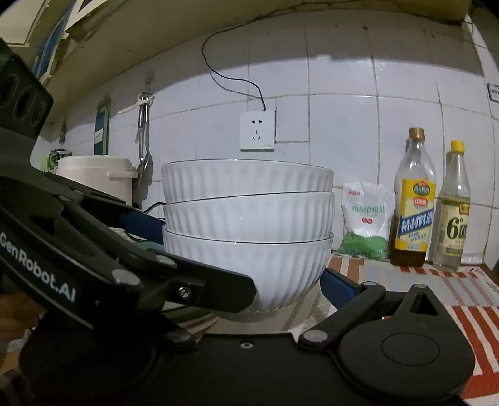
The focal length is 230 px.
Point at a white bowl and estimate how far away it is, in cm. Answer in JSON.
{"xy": [196, 179], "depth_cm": 9.8}
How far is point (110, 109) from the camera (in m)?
0.777
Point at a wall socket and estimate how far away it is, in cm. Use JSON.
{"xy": [257, 130], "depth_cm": 51.4}
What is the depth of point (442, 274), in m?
0.305
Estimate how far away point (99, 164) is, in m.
0.541
